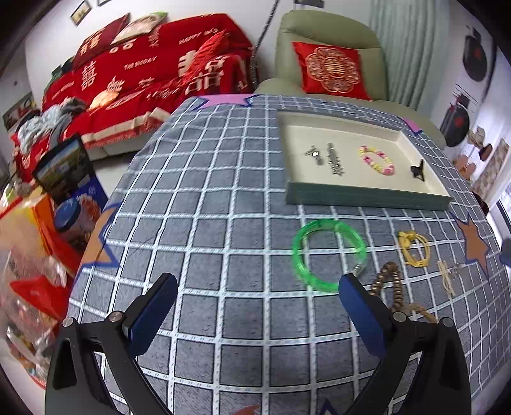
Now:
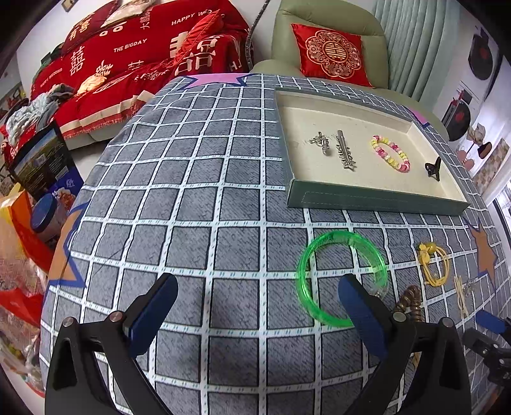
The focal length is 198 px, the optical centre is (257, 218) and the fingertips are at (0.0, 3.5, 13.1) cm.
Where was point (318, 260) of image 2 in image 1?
[310, 241]
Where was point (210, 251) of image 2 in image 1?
[227, 235]
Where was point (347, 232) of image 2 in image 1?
[332, 221]
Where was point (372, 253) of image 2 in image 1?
[355, 238]
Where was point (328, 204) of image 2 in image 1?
[318, 200]
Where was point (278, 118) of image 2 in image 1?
[280, 135]
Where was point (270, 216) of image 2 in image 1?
[273, 210]
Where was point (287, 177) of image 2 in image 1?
[286, 181]
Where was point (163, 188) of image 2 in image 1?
[188, 191]
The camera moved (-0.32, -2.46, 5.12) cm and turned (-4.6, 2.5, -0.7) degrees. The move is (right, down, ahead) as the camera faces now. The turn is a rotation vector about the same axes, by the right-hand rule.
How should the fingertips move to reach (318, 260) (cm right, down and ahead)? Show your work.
Same point in image 1: (310, 241)
Lens distortion: small
Without the rotation = (310, 241) rotated by (4.6, -2.5, 0.7) degrees = (300, 225)
Parallax in y = 225 - 260 = -35 px
Pixels from centre = 225 - 218 = 7 px
Depth = (focal length * move down - pixels from centre * move ahead) / parallax = (198 * (-2.46) - 7 * 5.12) / (-35) = (-487.08 - 35.84) / (-35) = -522.92 / (-35) = 14.9 cm
Right of the camera: about 4.9 cm
Down from the camera: about 3.3 cm
From the fingertips = (right, down, depth) - fingertips = (4.9, 3.3, 14.9) - (0.0, 3.5, 13.1) = (4.9, -0.2, 1.8) cm
Between the fingers? no
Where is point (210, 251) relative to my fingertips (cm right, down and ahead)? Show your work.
Same point in image 1: (227, 235)
Lens distortion: small
Without the rotation = (227, 235) rotated by (4.6, -2.5, 0.7) degrees = (218, 219)
Parallax in y = 219 - 251 = -32 px
Pixels from centre = 219 - 218 = 1 px
Depth = (focal length * move down - pixels from centre * move ahead) / parallax = (198 * (-2.46) - 1 * 5.12) / (-32) = (-487.08 - 5.12) / (-32) = -492.2 / (-32) = 15.4 cm
Right of the camera = (x - centre x) * depth / focal length = (210 - 257) * 15.4 / 198 = -3.7 cm
Down from the camera = (y - centre y) * depth / focal length = (251 - 218) * 15.4 / 198 = 2.6 cm
From the fingertips = (right, down, depth) - fingertips = (-3.7, 2.6, 15.4) - (0.0, 3.5, 13.1) = (-3.7, -0.9, 2.3) cm
Between the fingers? no
